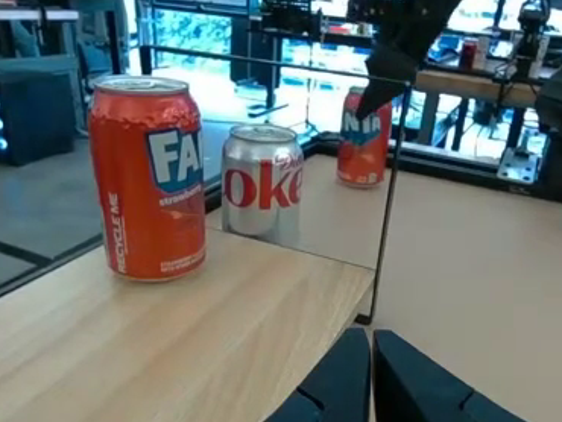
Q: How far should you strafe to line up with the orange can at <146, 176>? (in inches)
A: left: 4.5 inches
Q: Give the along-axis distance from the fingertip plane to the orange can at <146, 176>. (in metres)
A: approximately 0.193 metres
